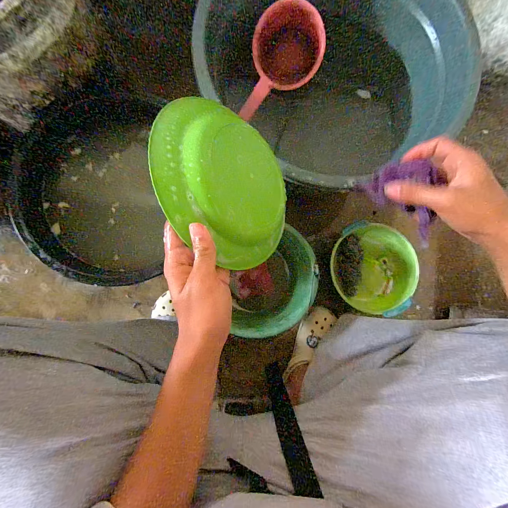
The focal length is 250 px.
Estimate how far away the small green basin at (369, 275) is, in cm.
61.3
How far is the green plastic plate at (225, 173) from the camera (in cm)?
29.1
